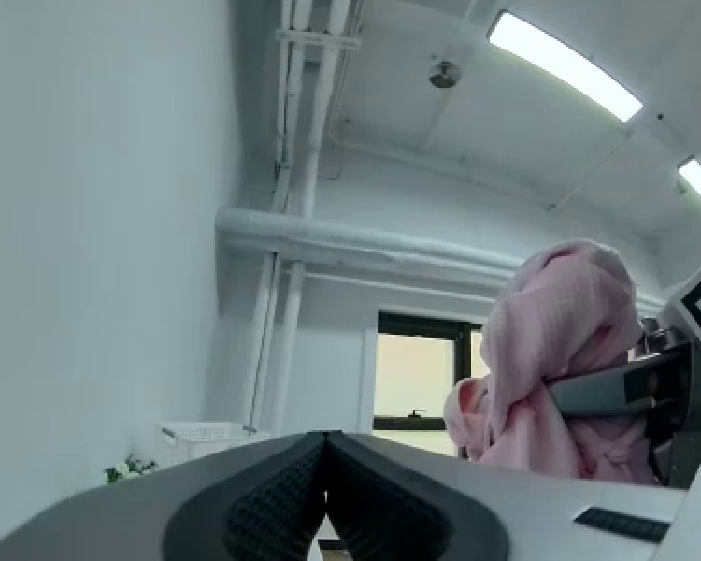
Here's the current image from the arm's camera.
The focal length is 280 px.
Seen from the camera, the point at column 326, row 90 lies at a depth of 1.49 m.
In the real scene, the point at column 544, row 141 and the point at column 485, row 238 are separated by 1.16 m, point to point.
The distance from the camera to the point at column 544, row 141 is 2.30 m.
